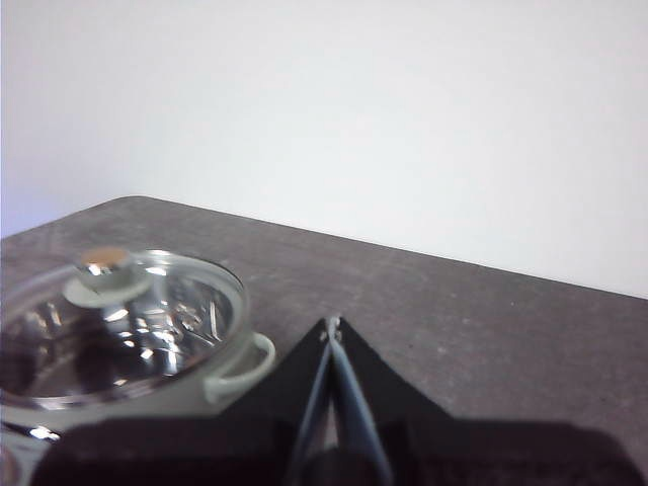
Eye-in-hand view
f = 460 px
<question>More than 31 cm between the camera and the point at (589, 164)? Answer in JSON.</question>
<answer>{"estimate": true}</answer>
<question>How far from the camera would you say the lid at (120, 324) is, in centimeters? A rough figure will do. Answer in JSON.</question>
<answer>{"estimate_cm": 52}</answer>
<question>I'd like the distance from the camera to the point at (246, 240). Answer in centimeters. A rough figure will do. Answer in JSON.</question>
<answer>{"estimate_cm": 89}</answer>
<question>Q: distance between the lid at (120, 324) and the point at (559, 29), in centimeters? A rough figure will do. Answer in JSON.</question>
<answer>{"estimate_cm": 70}</answer>
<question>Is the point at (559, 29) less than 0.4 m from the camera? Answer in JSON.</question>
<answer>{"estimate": false}</answer>
